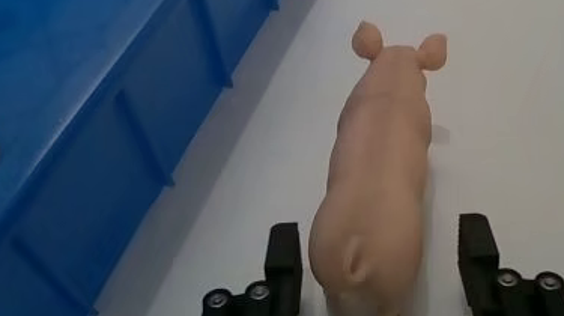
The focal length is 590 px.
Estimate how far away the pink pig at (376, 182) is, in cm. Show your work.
True size ≈ 2.7 cm
Endpoints: (328, 176), (426, 190)
Apparent size = √((426 − 328)² + (190 − 176)²) = 99 px
Distance = focal length × true size ÷ apparent size = 590 × 2.7 ÷ 99 = 16.1 cm
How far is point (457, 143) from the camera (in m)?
0.222
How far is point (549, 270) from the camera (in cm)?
19.0
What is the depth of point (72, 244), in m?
0.162
